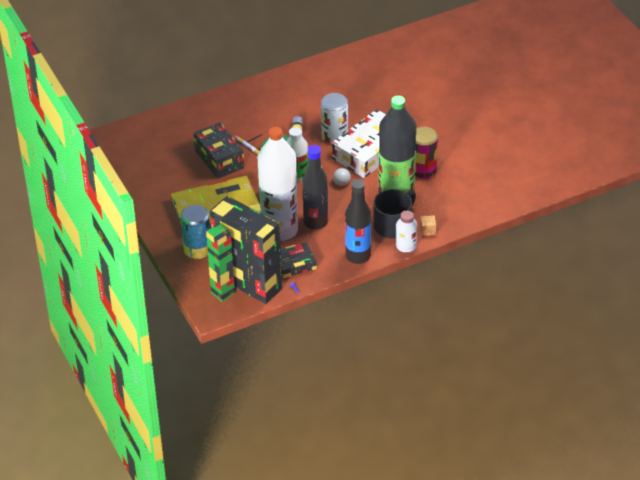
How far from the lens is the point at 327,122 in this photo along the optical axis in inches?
185.76

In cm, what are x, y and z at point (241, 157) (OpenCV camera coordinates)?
(-19.3, -20.3, 468.4)

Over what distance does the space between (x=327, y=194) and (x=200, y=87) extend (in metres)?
1.56

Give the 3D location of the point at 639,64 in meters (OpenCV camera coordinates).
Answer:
(0.835, -0.459, 4.974)

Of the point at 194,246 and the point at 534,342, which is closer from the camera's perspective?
the point at 194,246

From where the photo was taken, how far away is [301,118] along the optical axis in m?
4.81

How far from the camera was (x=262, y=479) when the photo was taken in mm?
4879

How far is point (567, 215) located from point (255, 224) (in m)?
1.55

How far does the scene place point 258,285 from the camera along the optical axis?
4359 mm

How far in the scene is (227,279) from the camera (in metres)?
4.36

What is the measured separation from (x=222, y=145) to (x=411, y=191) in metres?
0.49

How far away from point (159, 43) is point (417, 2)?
2.825 ft

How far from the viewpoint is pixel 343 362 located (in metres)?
5.16

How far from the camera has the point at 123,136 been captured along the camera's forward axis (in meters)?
4.80

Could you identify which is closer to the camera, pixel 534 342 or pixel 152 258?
pixel 152 258

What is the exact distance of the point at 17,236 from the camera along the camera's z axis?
551.8 centimetres
